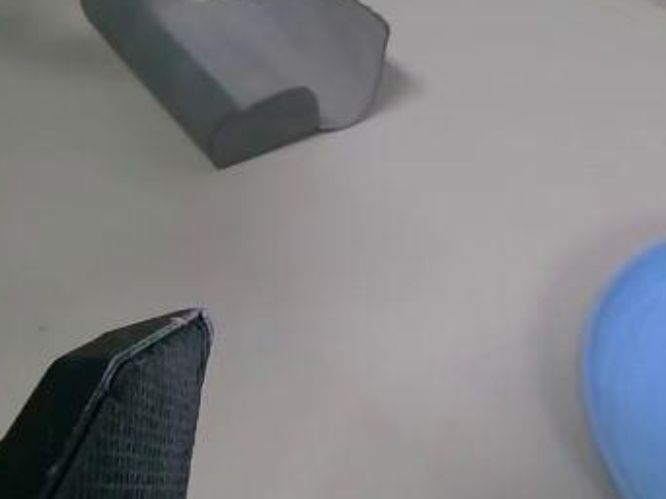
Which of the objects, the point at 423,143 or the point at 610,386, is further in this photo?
the point at 423,143

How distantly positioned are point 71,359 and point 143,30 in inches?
13.23

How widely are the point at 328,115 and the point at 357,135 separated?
0.76 inches

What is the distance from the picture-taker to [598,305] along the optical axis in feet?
0.90

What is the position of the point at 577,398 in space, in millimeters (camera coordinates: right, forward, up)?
(86, 261, -52)

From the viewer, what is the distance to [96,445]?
0.07 m

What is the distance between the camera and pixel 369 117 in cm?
38.4

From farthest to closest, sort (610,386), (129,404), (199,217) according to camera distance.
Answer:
(199,217) → (610,386) → (129,404)

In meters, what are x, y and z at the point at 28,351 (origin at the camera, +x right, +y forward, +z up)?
(-0.103, 0.271, -0.035)

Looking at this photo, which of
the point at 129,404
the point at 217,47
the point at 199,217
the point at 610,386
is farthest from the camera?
the point at 217,47

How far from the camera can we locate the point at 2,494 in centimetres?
6.2

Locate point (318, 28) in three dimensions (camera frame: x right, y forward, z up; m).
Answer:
(-0.006, 0.425, 0.120)

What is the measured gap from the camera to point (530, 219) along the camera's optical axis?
333 mm

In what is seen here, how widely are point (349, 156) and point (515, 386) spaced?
143 mm

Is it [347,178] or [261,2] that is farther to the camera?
[261,2]

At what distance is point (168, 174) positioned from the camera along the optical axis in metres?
0.34

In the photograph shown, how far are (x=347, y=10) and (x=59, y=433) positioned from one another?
36.7cm

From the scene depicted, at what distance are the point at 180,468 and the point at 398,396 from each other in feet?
0.59

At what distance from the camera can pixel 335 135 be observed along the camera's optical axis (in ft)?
1.22

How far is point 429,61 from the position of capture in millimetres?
425

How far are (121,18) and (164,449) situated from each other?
1.158 ft

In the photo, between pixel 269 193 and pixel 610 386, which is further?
pixel 269 193

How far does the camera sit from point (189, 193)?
1.104 ft
